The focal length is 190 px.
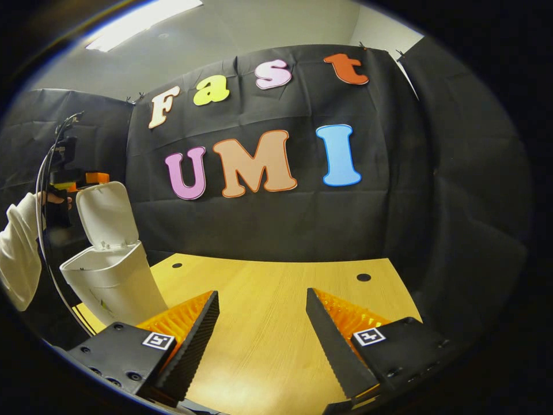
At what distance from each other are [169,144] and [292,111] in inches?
28.92

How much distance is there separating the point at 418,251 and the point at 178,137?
1.441 m

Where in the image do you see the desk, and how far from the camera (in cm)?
(266, 300), 54.9 cm

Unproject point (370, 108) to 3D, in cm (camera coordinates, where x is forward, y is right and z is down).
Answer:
(66.9, 43.5, -51.5)

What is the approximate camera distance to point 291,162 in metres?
0.795

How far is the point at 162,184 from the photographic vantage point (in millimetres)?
989

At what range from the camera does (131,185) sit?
1079mm

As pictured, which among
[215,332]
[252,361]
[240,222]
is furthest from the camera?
[240,222]

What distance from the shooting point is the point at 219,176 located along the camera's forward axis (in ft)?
2.913

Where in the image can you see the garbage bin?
(113, 283)

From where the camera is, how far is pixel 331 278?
650 mm

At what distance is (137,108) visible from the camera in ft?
3.357

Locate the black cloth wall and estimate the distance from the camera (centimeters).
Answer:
[410,202], 69.0 centimeters

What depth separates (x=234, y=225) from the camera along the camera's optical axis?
0.910 meters

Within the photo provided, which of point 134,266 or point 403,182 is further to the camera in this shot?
point 403,182

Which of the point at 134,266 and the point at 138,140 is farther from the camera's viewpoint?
the point at 138,140

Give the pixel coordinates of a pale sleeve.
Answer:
[15, 253]

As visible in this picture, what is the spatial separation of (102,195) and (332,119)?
884 mm

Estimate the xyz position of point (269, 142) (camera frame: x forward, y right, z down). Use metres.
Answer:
(0.803, -0.025, -0.334)

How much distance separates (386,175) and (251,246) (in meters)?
0.737

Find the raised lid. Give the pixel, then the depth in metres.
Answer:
(103, 214), 0.339 metres

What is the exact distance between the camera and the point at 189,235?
989mm
